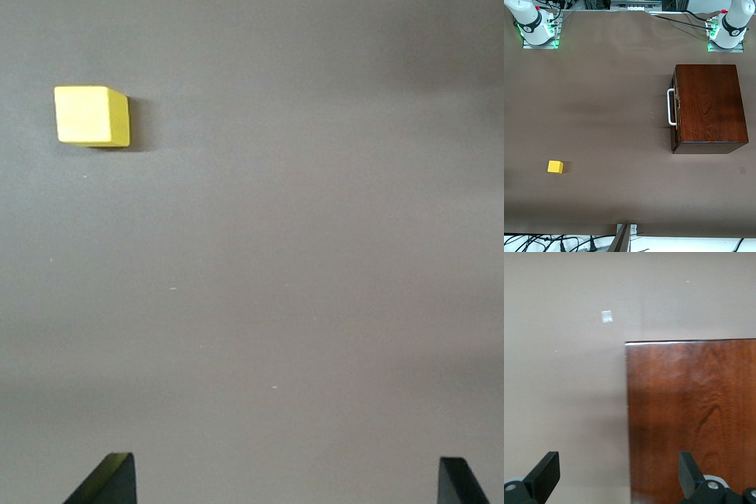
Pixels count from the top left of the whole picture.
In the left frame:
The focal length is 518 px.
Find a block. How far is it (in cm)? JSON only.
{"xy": [92, 115], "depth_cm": 46.6}
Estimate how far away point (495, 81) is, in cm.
50.6
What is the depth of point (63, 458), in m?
0.583
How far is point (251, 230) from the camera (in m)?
0.534
